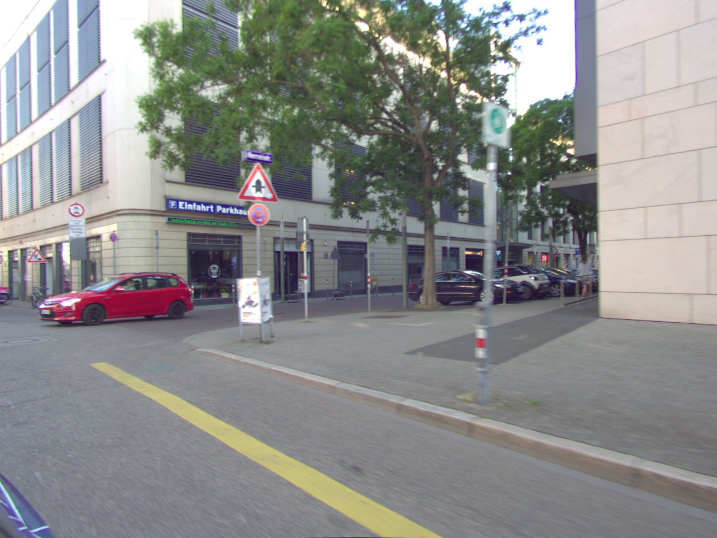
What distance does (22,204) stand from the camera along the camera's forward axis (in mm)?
29862

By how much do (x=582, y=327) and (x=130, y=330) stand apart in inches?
373

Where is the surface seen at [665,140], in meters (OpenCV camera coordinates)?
(6.28, -2.57, 9.17)

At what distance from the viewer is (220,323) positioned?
449 inches

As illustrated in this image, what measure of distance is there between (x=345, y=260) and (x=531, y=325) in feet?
115

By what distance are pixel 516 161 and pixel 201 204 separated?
14258mm

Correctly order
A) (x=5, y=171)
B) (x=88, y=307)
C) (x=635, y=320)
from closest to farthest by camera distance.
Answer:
(x=635, y=320), (x=88, y=307), (x=5, y=171)

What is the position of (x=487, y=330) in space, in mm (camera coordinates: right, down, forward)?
(2223, 1022, 7716)

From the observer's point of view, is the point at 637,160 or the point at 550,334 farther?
the point at 637,160

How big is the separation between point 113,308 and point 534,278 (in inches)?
594

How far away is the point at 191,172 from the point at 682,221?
19.1 meters

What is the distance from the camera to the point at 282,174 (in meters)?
25.0

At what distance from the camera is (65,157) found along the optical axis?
944 inches

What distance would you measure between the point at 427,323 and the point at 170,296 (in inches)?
376

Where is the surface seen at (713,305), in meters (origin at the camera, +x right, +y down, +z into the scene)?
(6.86, 0.68, 8.66)

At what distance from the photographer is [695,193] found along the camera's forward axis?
882 cm

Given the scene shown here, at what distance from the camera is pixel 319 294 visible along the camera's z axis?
25613 millimetres

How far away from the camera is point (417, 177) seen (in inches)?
702

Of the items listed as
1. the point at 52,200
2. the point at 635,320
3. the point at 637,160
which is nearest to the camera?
the point at 635,320

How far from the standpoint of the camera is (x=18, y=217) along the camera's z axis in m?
30.4

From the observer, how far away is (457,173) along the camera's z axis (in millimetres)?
16549

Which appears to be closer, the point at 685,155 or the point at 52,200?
the point at 685,155
